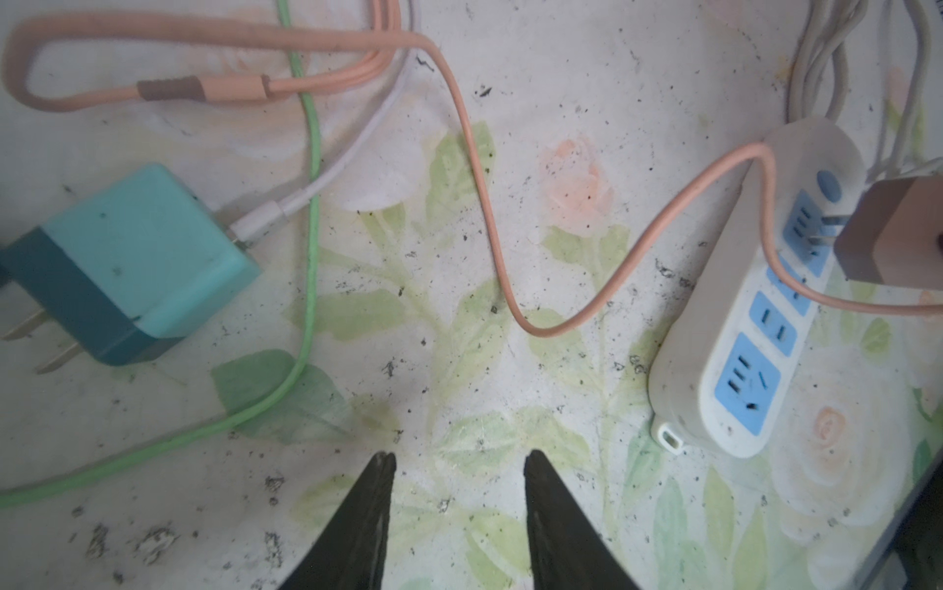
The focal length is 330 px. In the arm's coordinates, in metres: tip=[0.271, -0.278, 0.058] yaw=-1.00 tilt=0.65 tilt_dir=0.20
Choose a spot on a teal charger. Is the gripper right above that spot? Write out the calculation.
Teal charger: pixel (132, 265)
Spot straight below the gripper: (426, 429)
Gap right in the picture ≈ -0.090 m
Gap up in the picture ≈ 0.056 m
Picture right, in the arm's axes = (cos(yaw), sin(yaw)) = (cos(-1.00), sin(-1.00)) = (0.540, -0.841)
Picture up, in the arm's axes = (-sin(yaw), cos(yaw)) = (0.841, 0.540)
Move = gap right · picture right + gap up · picture up = -0.090 · (0.540, -0.841) + 0.056 · (0.841, 0.540) = (-0.002, 0.106) m
New position = tip + move = (0.271, -0.278) + (-0.002, 0.106) = (0.269, -0.172) m
Distance to move = √((-0.002)² + 0.106²) = 0.106 m
Lined up (within 0.02 m)? 0.106 ≥ 0.02, so no
